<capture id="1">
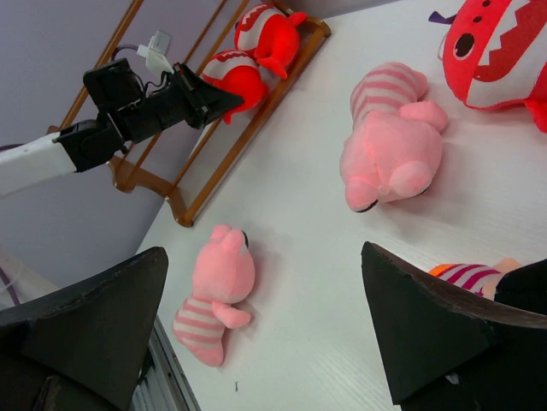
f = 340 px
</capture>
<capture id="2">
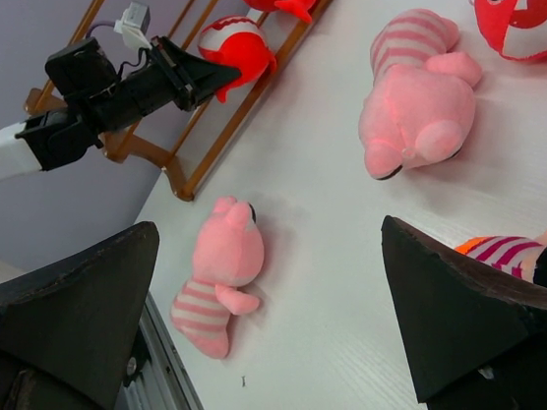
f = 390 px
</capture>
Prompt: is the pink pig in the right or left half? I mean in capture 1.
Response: right

